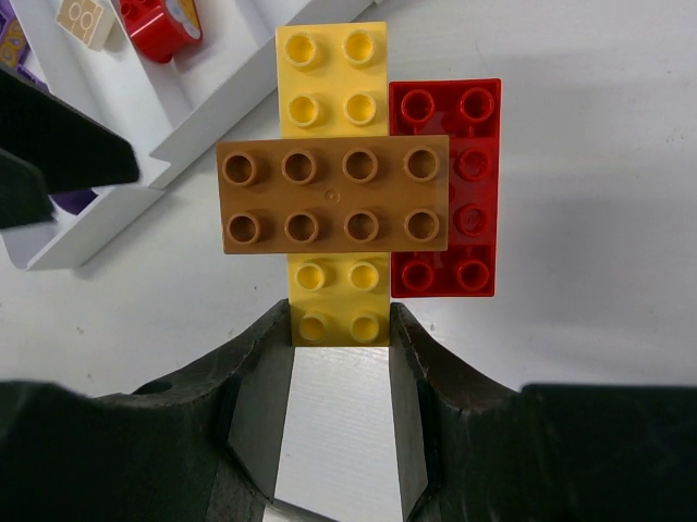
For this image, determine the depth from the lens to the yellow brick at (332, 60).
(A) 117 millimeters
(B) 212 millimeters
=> (A)
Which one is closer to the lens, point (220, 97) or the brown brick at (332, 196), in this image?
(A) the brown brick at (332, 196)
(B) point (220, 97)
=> (A)
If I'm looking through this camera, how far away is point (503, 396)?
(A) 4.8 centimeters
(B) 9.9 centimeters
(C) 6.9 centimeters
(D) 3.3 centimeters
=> (C)
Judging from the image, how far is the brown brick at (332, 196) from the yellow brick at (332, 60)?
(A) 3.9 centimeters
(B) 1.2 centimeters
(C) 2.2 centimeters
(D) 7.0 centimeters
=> (A)
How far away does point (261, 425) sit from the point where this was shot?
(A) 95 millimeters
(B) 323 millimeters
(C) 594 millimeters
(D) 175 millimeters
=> (A)
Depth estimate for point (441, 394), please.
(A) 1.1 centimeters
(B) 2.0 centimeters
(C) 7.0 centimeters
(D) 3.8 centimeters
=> (C)
